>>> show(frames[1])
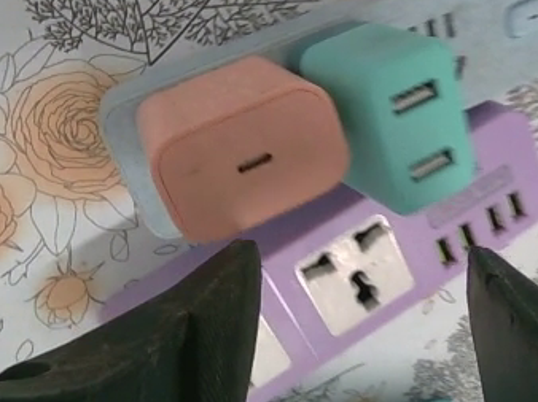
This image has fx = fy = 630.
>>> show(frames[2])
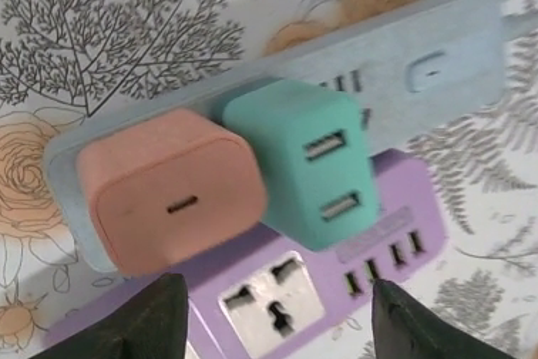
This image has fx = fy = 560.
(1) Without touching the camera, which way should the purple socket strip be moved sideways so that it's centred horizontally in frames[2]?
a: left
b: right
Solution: a
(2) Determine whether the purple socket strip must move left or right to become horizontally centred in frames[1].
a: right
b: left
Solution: b
